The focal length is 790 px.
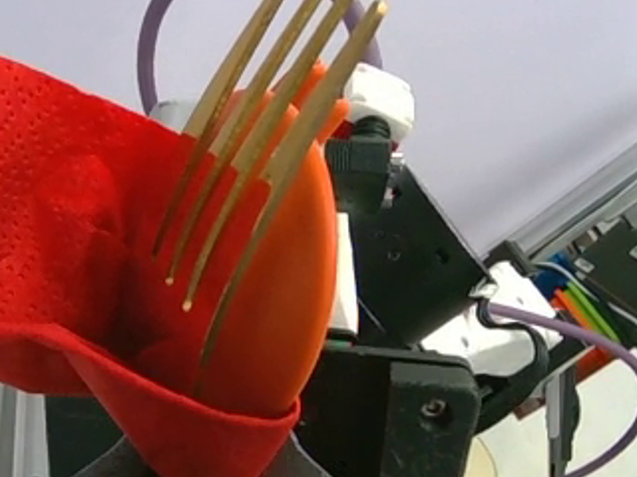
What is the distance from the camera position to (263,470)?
0.316 feet

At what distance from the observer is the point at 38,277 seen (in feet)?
0.343

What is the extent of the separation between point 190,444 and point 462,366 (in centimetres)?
12.0

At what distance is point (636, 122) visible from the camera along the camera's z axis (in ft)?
2.629

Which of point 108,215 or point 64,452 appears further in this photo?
point 64,452

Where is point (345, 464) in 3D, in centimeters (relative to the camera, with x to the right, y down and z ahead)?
(0.7, 5.8, 19.8)

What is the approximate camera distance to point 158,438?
0.091 meters

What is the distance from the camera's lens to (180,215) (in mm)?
114

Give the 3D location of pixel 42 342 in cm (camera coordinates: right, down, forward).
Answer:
(-3.5, 1.3, 9.6)

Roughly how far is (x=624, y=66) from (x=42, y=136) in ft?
2.439

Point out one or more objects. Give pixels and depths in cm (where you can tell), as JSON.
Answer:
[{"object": "napkin", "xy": [16, 205], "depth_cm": 10.4}, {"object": "orange spoon bowl", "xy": [291, 273], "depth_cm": 10.1}, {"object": "orange fork", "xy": [263, 124]}]

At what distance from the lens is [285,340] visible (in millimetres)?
101

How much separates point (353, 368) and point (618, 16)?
2.077 ft

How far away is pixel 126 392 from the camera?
89 millimetres

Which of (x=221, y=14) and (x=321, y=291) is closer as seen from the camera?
(x=321, y=291)

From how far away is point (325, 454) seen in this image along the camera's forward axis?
20.3 centimetres

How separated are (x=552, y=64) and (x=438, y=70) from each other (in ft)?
0.355

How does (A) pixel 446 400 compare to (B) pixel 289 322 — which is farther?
(A) pixel 446 400
